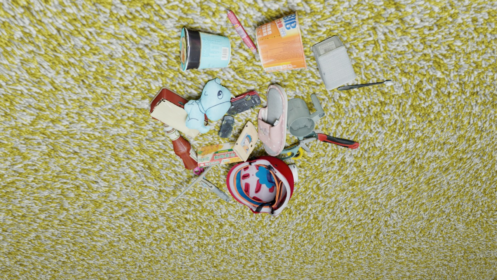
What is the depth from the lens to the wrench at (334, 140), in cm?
129.2
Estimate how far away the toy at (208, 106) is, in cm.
105.8
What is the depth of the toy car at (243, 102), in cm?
110.9
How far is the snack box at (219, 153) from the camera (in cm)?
123.2
